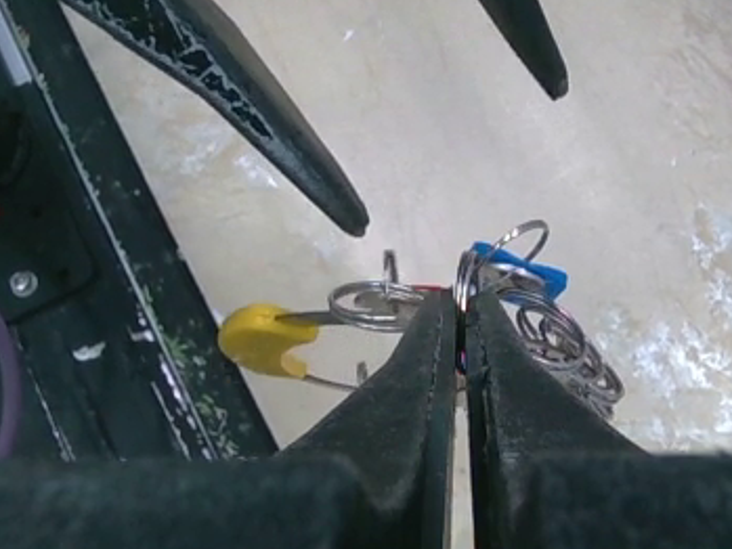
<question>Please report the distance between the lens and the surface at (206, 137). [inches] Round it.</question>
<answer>19</answer>
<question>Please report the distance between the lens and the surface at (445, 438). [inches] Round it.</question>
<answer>3</answer>
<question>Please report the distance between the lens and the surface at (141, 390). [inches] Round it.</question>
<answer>18</answer>
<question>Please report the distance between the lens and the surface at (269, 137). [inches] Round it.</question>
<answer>6</answer>
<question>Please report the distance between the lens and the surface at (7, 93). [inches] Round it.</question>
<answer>20</answer>
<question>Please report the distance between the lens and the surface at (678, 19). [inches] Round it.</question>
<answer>19</answer>
